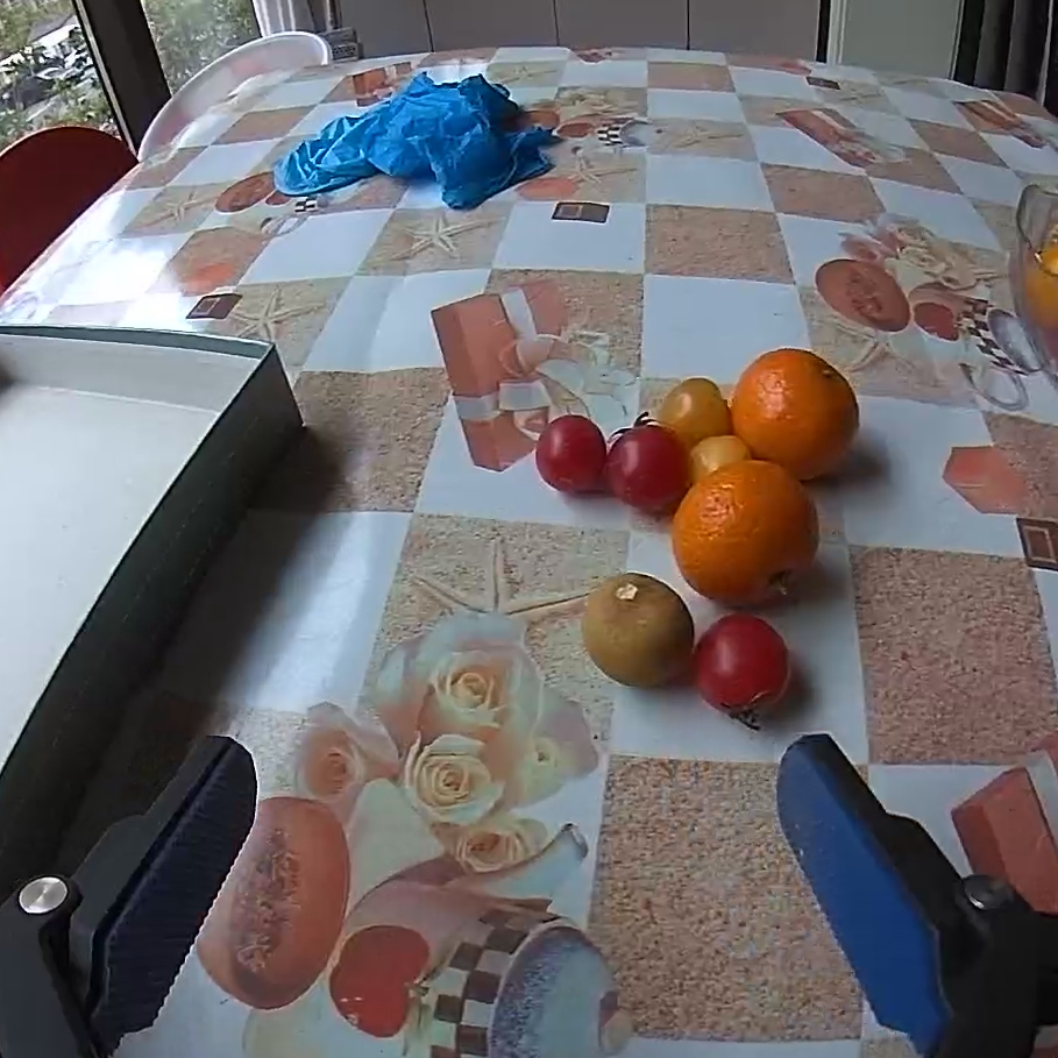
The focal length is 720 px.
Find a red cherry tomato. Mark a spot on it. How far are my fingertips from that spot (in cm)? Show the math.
Where the fingertips would meet: at (520, 748), depth ~ 12.9 cm
Red cherry tomato: at (567, 453), depth ~ 19.6 cm
Forward = object depth - fingertip depth = 19.6 - 12.9 = 6.7 cm
Right of the fingertips ~ 1.3 cm
Down from the fingertips ~ -6.4 cm
Straight-line distance = sqrt(forward**2 + right**2 + down**2) = sqrt(6.7**2 + 1.3**2 + (-6.4)**2) = 9.4 cm
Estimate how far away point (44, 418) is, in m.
0.26
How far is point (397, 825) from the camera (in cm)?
15.6
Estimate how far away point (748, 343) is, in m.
0.24
